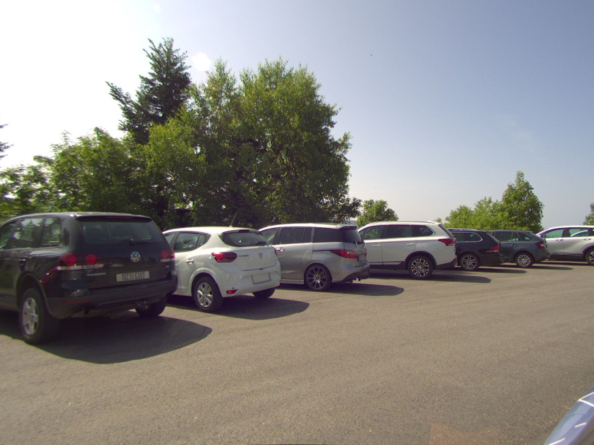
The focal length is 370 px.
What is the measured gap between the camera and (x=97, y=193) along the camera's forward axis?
34.1ft

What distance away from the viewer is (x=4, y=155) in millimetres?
15795

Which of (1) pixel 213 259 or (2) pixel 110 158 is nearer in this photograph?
(1) pixel 213 259

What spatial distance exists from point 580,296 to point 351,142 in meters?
11.1

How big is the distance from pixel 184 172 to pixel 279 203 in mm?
4428

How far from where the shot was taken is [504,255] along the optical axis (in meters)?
14.6

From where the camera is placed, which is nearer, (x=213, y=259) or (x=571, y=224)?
(x=213, y=259)

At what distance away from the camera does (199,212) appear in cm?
1279

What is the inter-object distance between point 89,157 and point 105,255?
8.43 metres

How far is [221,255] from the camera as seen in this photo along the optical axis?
21.0 feet

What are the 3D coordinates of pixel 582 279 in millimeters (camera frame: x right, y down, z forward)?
(8022, 1551, 10431)

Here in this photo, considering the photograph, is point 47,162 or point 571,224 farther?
point 571,224

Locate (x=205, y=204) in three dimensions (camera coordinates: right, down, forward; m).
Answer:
(-3.28, -0.63, 13.24)

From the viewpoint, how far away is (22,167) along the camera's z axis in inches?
454

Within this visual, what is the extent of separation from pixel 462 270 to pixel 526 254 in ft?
10.8

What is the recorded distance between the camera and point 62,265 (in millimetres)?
4610

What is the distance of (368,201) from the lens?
1144 inches

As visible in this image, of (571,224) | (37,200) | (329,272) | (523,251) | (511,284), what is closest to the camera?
(329,272)

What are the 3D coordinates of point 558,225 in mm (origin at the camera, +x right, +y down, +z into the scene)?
(11668, 113, 16509)

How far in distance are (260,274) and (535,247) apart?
1208cm

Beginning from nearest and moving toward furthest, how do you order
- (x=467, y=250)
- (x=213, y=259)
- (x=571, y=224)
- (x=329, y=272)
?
(x=213, y=259) < (x=329, y=272) < (x=467, y=250) < (x=571, y=224)

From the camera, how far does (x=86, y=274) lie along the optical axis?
4.63 meters

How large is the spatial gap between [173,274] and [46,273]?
1682mm
